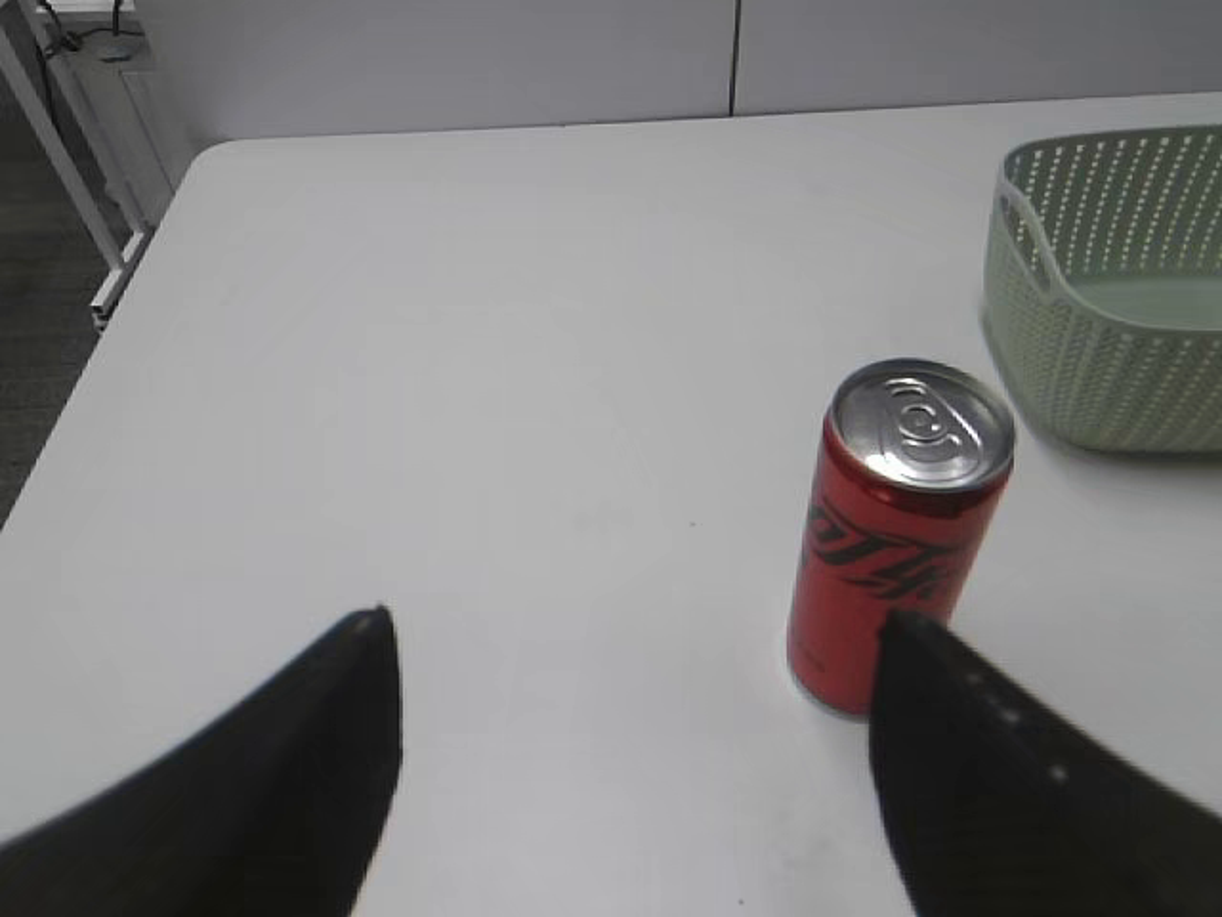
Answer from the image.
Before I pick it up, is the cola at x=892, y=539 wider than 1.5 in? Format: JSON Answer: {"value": true}
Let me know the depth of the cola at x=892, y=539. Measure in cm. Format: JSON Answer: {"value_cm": 27.8}
